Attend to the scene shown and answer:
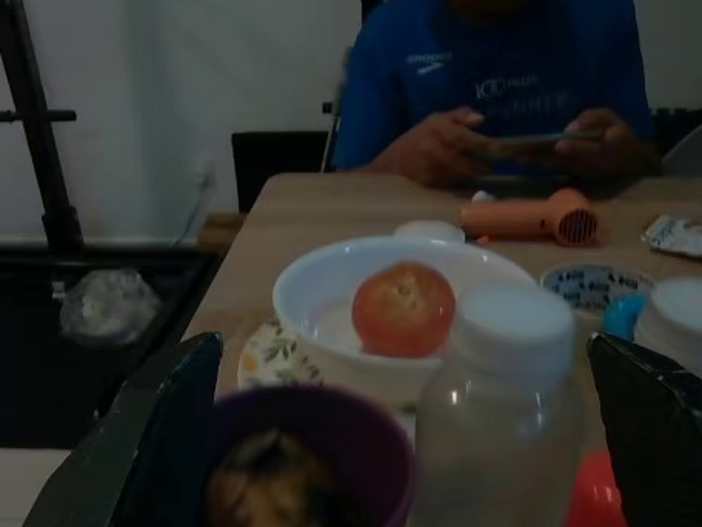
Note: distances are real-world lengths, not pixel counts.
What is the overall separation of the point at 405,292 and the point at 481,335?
163 millimetres

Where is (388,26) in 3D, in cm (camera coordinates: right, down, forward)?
(5.4, -34.0, 91.0)

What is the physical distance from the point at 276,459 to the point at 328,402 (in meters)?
0.036

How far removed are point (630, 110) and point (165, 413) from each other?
947 mm

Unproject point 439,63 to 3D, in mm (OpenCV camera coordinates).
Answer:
(124, -279, 883)

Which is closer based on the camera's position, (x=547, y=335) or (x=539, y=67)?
(x=547, y=335)

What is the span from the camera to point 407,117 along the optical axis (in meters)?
0.920

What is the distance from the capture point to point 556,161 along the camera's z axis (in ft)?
2.214

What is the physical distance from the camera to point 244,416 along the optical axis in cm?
26.0

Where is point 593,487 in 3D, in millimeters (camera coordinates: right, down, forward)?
(73, 67, 182)

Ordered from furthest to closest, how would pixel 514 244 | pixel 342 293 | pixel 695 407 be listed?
1. pixel 514 244
2. pixel 342 293
3. pixel 695 407

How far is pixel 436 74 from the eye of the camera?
886 mm

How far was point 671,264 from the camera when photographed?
541mm

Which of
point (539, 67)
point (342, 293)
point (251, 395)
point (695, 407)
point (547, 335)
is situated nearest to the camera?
point (695, 407)

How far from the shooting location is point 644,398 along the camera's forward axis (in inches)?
3.40

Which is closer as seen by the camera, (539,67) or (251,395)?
(251,395)

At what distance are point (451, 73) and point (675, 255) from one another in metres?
0.444

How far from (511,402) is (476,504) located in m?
0.047

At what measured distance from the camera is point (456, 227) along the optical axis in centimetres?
57.2

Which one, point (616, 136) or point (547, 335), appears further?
point (616, 136)

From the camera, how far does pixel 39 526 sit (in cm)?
6.5

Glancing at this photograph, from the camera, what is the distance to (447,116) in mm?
698
